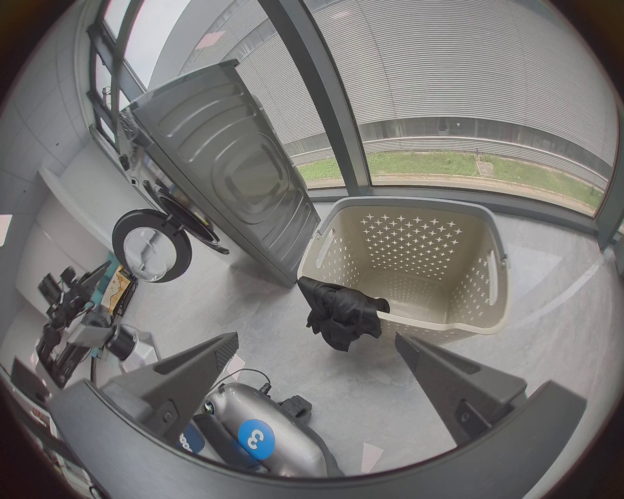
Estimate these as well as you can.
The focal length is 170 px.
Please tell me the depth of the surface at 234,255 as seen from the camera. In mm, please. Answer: Around 652 mm.
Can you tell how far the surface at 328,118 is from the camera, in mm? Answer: 542 mm or so.
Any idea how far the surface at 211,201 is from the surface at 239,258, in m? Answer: 0.308 m or so.
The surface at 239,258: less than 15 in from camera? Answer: No
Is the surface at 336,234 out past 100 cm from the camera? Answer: No
